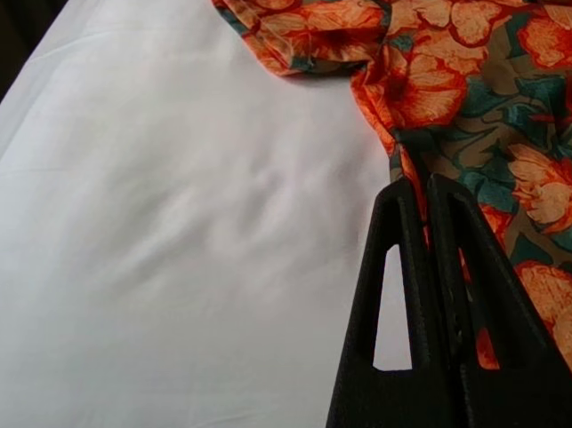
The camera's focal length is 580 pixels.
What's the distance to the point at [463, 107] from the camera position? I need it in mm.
Its depth is about 391 mm.
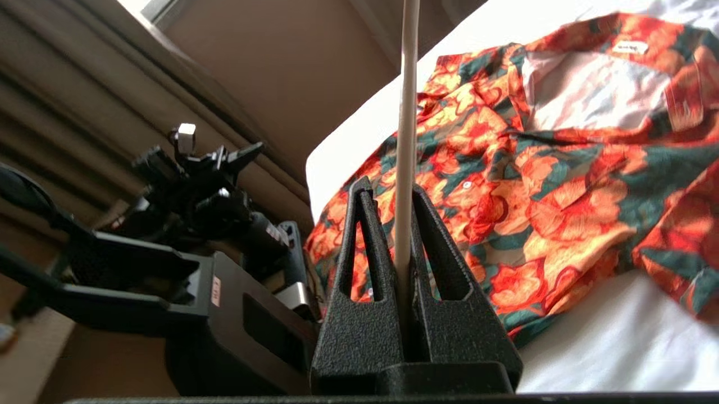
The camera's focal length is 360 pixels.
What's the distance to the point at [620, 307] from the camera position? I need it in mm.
Its depth is about 339 mm.
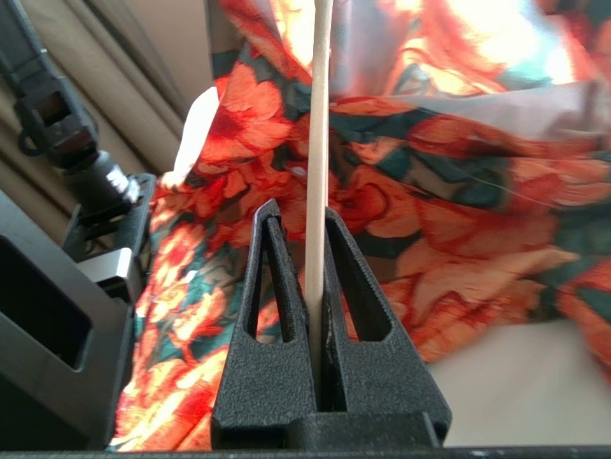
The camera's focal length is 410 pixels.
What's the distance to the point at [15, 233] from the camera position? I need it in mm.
Its depth is about 364 mm.
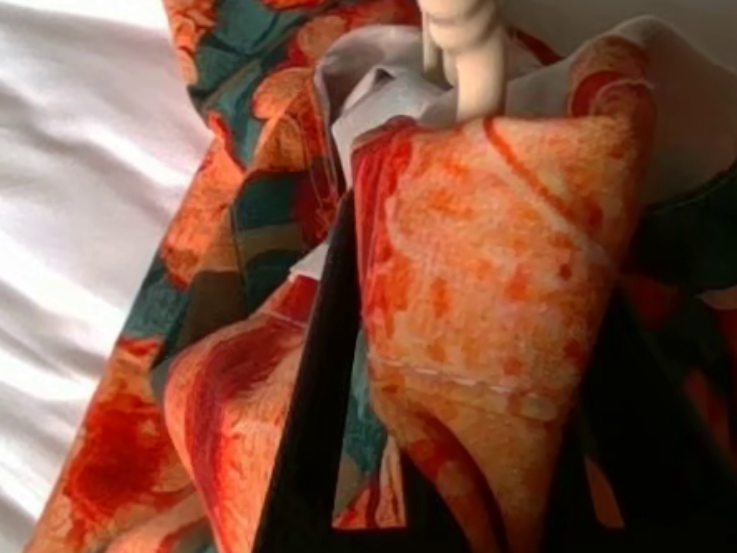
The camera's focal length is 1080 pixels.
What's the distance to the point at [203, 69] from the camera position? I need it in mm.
Its depth is about 415 mm.
